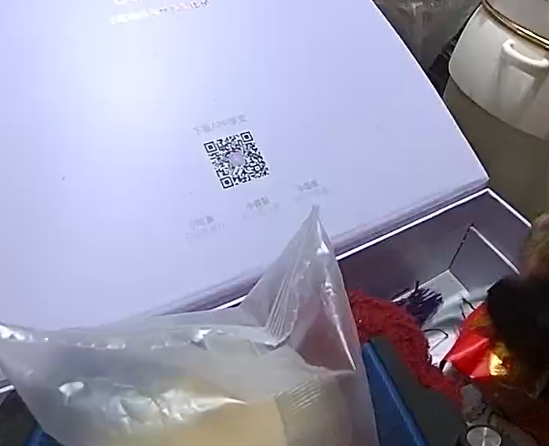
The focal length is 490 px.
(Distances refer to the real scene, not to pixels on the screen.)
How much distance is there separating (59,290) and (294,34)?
14.5cm

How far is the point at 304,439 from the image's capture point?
0.310 ft

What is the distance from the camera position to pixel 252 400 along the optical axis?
0.090 meters

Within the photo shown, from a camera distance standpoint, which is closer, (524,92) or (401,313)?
(401,313)

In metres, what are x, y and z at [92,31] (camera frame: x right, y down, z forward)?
(-0.072, -0.078, 0.175)

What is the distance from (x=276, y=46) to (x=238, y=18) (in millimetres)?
21

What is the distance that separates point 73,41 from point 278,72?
8.5cm

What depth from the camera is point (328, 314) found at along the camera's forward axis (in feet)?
0.355

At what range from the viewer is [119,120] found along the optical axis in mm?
164

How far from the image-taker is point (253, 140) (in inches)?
6.97

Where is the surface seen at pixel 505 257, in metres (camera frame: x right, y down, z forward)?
(0.109, 0.016, 0.209)

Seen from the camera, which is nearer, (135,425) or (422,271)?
(135,425)

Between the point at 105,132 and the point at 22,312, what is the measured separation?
2.71 inches

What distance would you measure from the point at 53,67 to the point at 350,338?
0.144 m

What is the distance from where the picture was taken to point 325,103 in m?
0.194

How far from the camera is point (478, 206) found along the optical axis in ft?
0.693

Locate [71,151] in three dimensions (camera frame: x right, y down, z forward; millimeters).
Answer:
(-69, -24, 154)

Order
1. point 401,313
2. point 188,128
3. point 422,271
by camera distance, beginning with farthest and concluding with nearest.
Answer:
point 422,271 → point 188,128 → point 401,313

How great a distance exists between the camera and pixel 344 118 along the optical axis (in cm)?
19.4

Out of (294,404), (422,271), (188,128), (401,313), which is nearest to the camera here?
(294,404)

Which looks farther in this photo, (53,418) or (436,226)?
(436,226)

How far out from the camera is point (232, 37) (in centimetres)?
19.4
